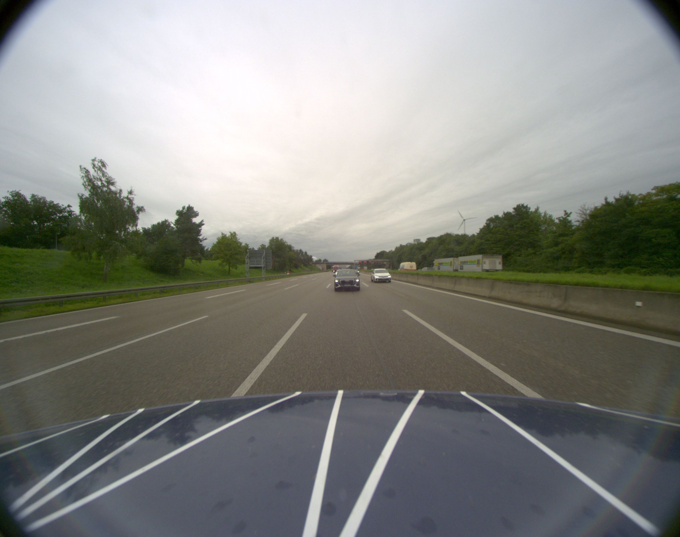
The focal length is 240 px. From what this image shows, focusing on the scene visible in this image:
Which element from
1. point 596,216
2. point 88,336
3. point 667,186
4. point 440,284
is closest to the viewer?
point 88,336

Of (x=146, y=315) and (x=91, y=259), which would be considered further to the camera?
(x=91, y=259)

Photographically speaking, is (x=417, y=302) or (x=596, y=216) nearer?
(x=417, y=302)

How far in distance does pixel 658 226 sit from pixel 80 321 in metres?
52.0

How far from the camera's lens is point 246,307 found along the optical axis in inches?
445

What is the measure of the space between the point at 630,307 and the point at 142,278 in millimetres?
38733

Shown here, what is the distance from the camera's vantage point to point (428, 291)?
15284 mm

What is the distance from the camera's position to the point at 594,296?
20.7ft

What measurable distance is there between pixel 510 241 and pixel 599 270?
81.6 ft

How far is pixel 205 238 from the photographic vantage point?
38055 millimetres

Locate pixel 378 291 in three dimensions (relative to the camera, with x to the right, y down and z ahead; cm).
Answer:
(263, 140, 1668)

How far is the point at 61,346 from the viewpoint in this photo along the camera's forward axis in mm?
5826

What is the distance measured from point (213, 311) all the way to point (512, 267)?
108ft

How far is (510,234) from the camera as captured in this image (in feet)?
180

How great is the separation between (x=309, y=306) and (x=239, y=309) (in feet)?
10.1

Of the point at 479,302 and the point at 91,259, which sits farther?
the point at 91,259

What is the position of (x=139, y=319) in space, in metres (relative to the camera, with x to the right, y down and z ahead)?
(-7.66, 1.83, 9.08)

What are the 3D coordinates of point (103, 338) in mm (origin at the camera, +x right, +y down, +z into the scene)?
(-6479, 1825, 6496)

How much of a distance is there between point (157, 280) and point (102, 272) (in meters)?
4.95

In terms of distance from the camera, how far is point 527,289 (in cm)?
861

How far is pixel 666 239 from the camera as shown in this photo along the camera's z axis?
2672 centimetres

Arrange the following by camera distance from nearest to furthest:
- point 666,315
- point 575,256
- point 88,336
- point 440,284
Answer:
point 666,315, point 88,336, point 440,284, point 575,256

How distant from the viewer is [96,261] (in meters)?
28.0
